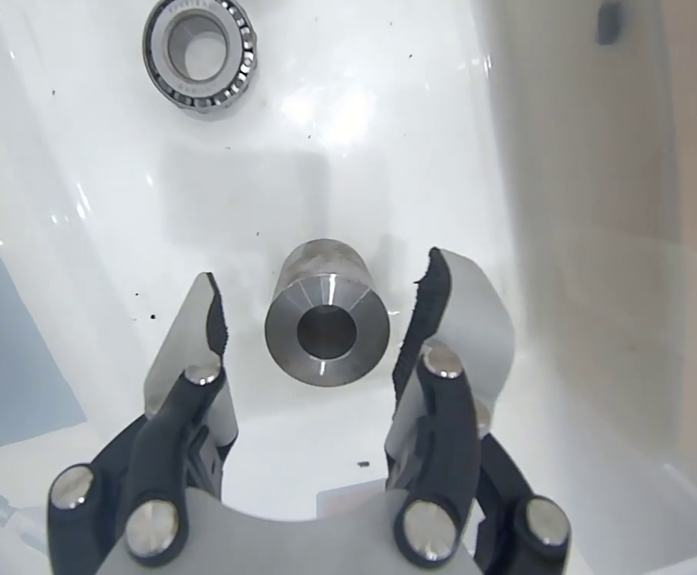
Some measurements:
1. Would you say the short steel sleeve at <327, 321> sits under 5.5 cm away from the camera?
no
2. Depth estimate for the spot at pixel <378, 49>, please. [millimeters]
129 mm
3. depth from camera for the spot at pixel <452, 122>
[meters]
0.139 m
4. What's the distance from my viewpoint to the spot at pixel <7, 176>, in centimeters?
13.2 cm
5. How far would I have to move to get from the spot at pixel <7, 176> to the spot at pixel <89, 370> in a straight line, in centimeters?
9.3 cm
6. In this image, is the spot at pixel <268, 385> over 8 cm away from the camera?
yes
